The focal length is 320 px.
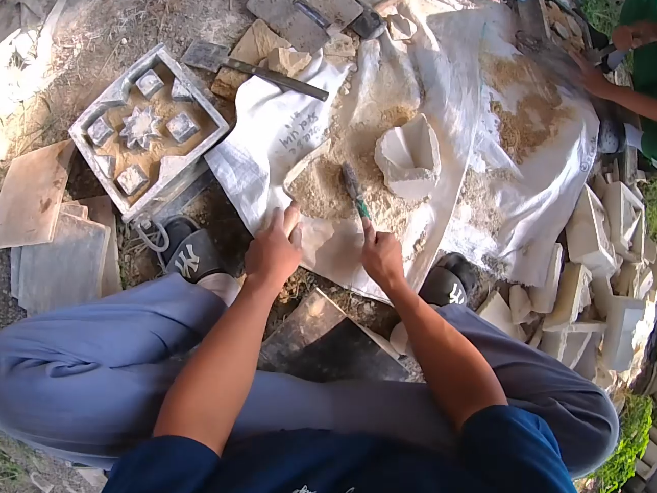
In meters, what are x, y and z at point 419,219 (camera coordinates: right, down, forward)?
(0.193, -0.058, 0.644)

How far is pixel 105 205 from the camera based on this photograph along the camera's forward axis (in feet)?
1.735

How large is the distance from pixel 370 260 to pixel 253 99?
351 millimetres

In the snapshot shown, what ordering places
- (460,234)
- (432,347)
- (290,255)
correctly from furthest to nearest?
(460,234) → (290,255) → (432,347)

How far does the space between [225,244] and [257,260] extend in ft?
0.442

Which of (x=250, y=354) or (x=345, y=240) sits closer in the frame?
(x=250, y=354)

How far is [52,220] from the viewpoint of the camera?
0.434 metres

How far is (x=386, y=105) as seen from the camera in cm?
63.2

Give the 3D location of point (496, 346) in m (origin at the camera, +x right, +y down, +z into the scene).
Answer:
(0.287, 0.162, 0.458)

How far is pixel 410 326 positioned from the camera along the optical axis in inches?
18.29

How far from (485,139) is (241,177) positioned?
0.545 meters

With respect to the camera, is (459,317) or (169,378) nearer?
(169,378)

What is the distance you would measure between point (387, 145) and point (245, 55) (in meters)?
0.340

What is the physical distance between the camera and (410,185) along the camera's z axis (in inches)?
22.64

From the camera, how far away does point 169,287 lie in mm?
446

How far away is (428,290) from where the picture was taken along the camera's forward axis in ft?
2.079

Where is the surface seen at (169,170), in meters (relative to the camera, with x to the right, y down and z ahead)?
(-0.248, -0.124, 0.442)

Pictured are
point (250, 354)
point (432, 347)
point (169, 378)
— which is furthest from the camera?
point (432, 347)

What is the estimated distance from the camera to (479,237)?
0.673 m

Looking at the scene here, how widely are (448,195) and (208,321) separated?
0.534 m

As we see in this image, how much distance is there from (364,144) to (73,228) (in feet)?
2.039

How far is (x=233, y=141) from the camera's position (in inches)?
17.91

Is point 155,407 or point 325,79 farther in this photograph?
point 325,79
